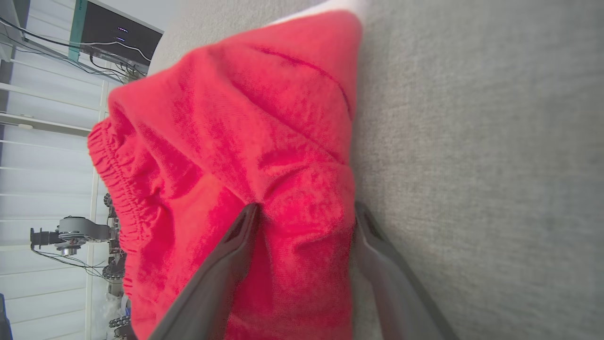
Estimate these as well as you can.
1. Depth-wise, how much farther is the point at (x=99, y=213) than the point at (x=120, y=152)?
176.0 cm farther.
2. Depth-wise, how much farther is the point at (x=68, y=276) than the point at (x=390, y=309)?
169.3 cm farther.
3. Depth-wise, how much farther is the point at (x=50, y=216) than the point at (x=167, y=149)?
156.7 cm farther.
4. Tell me the distance between the point at (x=390, y=309) and the point at (x=68, y=276).
The distance is about 260.5 cm.
